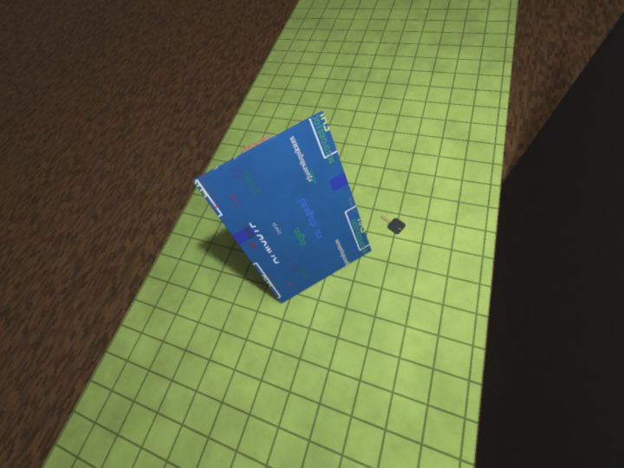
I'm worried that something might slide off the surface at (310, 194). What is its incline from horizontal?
64°
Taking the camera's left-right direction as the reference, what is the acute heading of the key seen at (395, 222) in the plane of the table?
45°
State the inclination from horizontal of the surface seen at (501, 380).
90°
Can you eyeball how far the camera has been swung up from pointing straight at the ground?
27°
